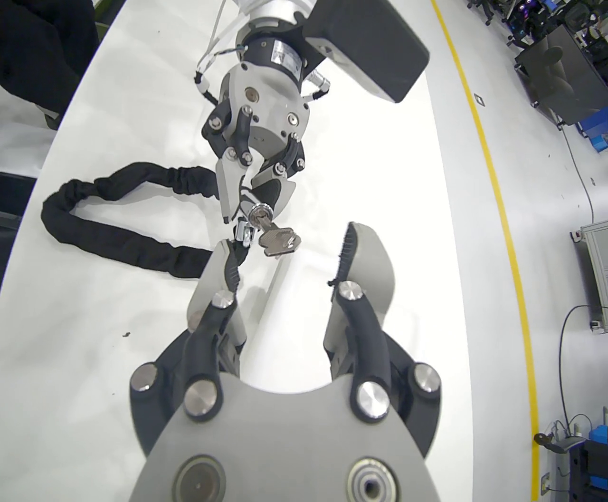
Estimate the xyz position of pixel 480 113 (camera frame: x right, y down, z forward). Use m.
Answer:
(1.589, -1.129, 1.773)

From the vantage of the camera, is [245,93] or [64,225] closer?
[245,93]

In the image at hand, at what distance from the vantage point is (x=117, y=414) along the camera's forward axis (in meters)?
0.208

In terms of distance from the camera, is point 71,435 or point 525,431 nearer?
point 71,435

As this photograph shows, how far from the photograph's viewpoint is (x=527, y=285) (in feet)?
4.867

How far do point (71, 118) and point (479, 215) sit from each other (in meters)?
1.928

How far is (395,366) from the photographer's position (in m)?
0.070

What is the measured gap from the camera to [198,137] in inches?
11.51

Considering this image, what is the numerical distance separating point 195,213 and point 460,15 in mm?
3884

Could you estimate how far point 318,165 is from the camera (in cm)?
33.7

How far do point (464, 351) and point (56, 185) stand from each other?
0.587 m

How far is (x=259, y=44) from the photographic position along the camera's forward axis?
0.577ft

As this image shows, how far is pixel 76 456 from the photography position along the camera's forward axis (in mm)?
188

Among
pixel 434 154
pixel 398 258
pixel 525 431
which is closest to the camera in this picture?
pixel 398 258

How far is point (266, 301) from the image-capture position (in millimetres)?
273

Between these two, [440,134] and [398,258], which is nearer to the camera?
[398,258]

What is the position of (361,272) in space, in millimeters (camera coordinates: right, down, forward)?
(26, 10, 87)

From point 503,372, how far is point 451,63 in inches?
95.40

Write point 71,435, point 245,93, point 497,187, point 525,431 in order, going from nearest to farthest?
point 245,93, point 71,435, point 525,431, point 497,187

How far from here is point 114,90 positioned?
27.1 cm

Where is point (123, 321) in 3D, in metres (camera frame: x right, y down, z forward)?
(-0.173, 0.076, 0.227)

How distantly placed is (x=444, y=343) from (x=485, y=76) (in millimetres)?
2994

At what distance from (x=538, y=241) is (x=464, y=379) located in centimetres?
216.8
